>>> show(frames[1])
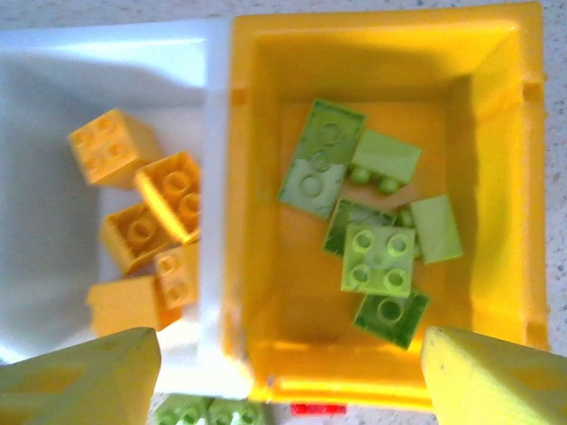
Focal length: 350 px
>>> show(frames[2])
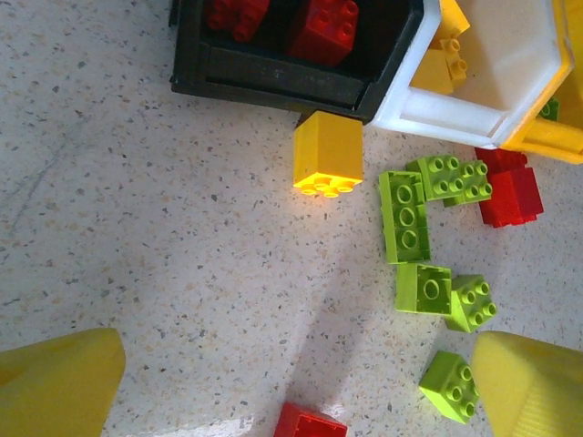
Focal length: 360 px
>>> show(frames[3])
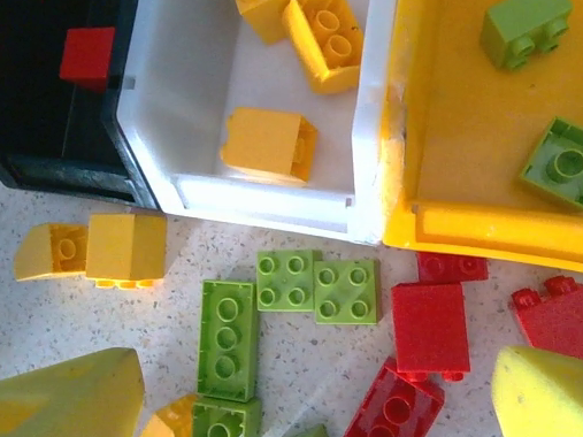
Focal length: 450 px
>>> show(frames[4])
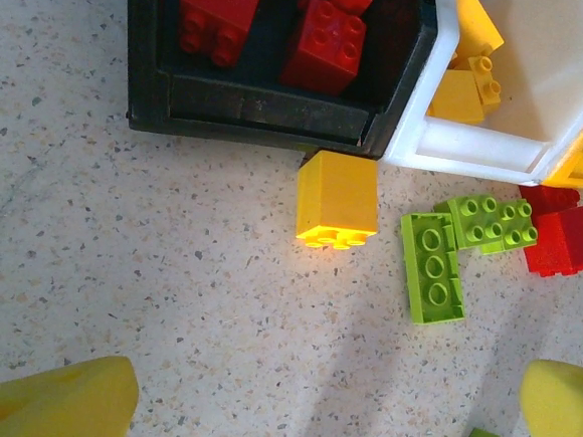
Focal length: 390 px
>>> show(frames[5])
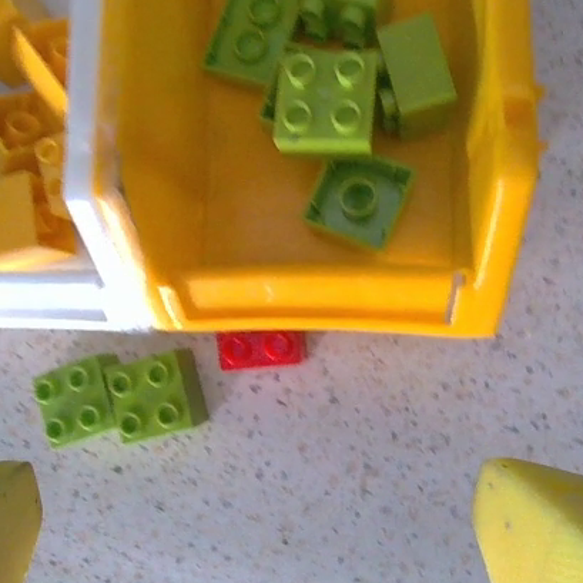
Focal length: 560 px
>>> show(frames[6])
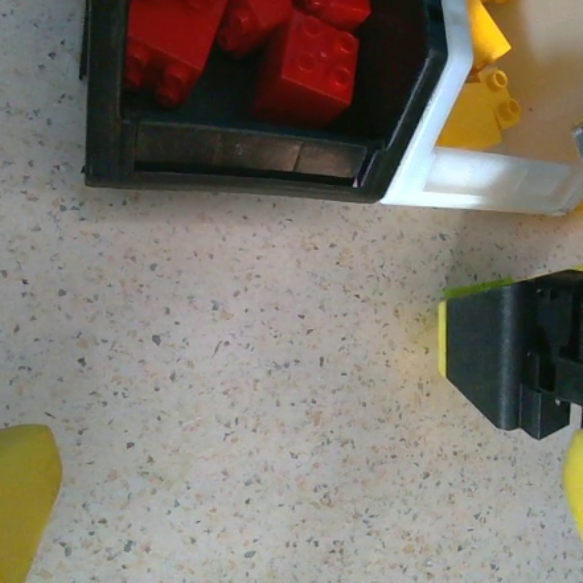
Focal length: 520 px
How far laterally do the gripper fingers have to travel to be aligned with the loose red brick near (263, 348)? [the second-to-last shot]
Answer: Right 0.4 cm
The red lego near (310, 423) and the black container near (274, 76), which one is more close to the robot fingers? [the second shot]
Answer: The red lego
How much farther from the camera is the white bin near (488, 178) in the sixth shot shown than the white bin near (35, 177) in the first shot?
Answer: 6.8 cm
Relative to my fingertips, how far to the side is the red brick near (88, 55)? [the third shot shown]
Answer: Left 13.7 cm
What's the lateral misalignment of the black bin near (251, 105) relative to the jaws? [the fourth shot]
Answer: Left 3.4 cm
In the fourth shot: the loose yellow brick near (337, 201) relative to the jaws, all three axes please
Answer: Right 0.4 cm, up 0.2 cm, forward 10.6 cm
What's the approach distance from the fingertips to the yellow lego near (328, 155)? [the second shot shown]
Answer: Roughly 12.9 cm
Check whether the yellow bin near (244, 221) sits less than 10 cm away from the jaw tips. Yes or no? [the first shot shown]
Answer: Yes
